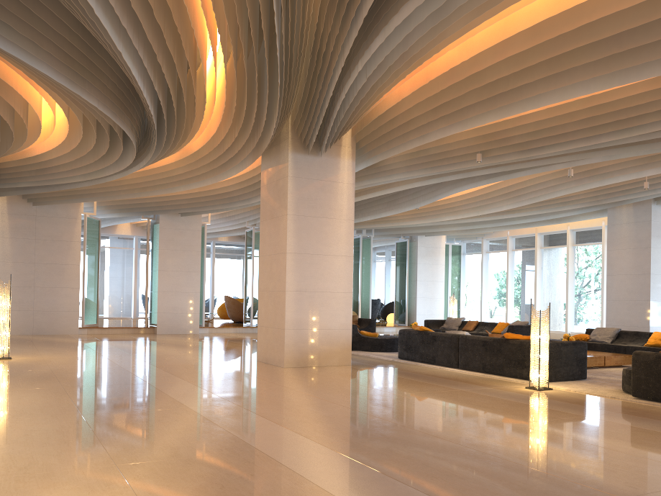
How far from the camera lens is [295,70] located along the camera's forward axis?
795 cm

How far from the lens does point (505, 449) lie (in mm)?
4766

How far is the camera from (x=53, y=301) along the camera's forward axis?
17.9 metres

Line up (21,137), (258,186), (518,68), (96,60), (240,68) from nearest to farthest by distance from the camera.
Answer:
(518,68) < (96,60) < (240,68) < (21,137) < (258,186)

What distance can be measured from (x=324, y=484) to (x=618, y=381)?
22.0 ft

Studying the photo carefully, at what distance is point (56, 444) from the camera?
4800 mm

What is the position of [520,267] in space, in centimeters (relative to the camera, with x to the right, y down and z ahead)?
(668, 68, 2215)

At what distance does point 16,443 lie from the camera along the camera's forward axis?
481 cm

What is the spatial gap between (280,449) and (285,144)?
686cm

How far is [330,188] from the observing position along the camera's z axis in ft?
35.8

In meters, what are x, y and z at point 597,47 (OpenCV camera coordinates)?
(2.76, -2.07, 6.64)

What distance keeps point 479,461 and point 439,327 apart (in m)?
14.2

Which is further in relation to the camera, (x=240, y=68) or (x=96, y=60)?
(x=240, y=68)

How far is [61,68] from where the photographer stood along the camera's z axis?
7.39m

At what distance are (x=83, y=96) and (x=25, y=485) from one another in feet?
17.9

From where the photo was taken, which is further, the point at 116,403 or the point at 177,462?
the point at 116,403

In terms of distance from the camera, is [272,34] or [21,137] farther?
[21,137]

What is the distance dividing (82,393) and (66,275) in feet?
38.6

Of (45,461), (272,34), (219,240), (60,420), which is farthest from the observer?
(219,240)

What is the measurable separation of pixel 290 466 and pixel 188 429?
4.97 feet

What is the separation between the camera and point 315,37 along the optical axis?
752 centimetres

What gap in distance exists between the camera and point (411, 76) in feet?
27.3

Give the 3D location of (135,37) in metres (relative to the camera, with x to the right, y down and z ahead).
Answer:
(-1.92, -2.07, 6.56)
